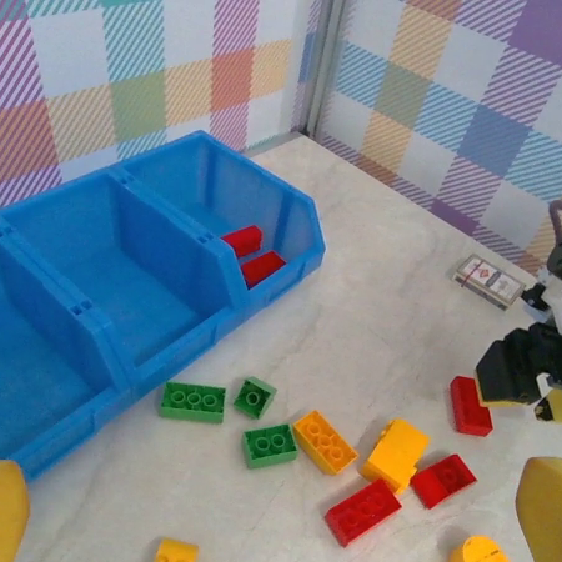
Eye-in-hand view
[request] If the arm picks up the red lego at (x=375, y=502) and sets it down on the green brick at (x=269, y=446), is its sideways motion in the image leftward?
[reply] yes
[request] If you stood facing the lens, would the red lego at (x=375, y=502) be on your right compared to the green brick at (x=269, y=446)?
[reply] no
